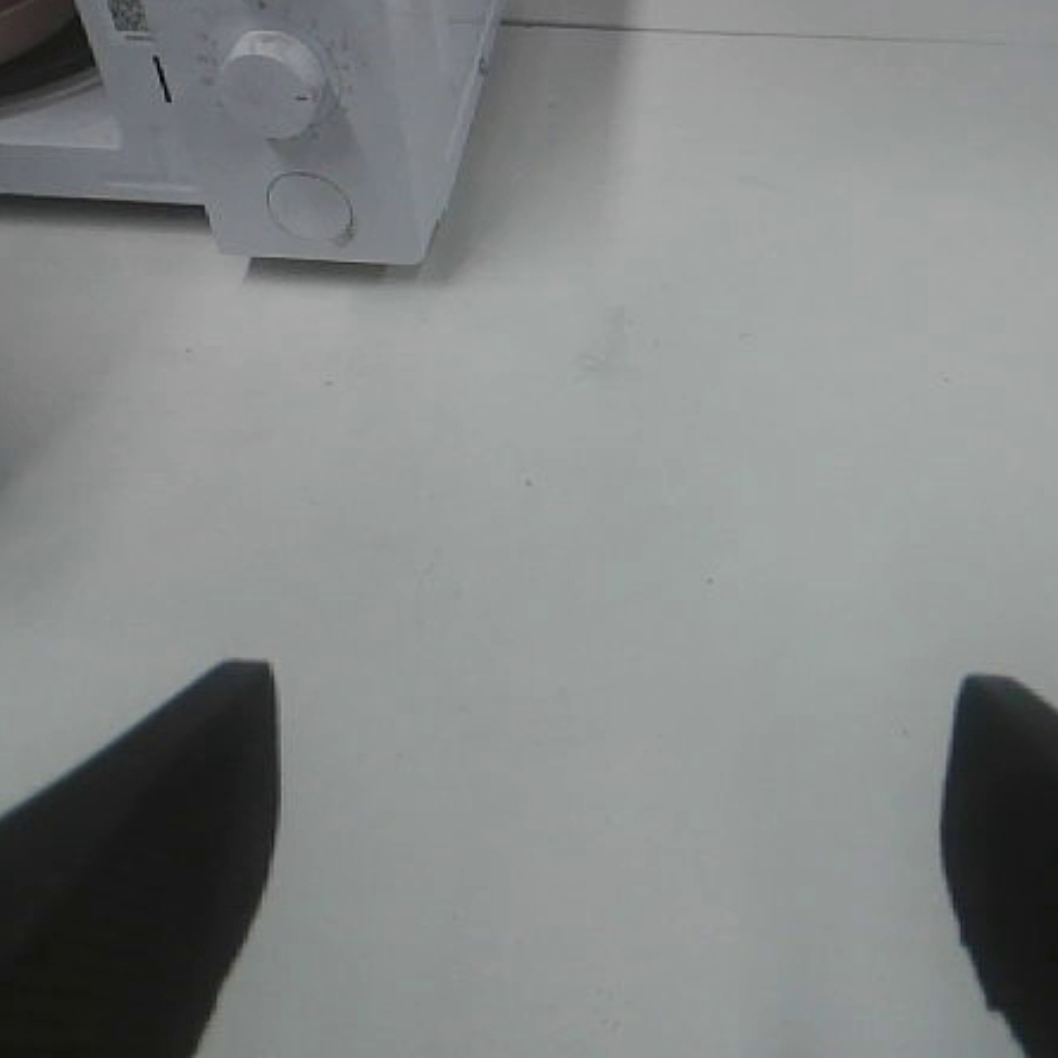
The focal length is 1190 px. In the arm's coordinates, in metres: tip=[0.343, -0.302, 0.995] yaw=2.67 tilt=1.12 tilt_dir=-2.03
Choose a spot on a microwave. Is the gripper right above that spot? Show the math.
Microwave: pixel (272, 70)
Where the gripper would land: below the picture
Gap right in the picture ≈ -0.127 m
Gap up in the picture ≈ 0.343 m
Picture right, in the arm's axes = (cos(yaw), sin(yaw)) = (cos(2.67), sin(2.67)) = (-0.891, 0.454)
Picture up, in the arm's axes = (-sin(yaw), cos(yaw)) = (-0.454, -0.891)
Move = gap right · picture right + gap up · picture up = -0.127 · (-0.891, 0.454) + 0.343 · (-0.454, -0.891) = (-0.043, -0.363) m
New position = tip + move = (0.343, -0.302) + (-0.043, -0.363) = (0.300, -0.665) m
Distance to move = √((-0.043)² + (-0.363)²) = 0.366 m
Lined up (within 0.02 m)? 0.366 ≥ 0.02, so no
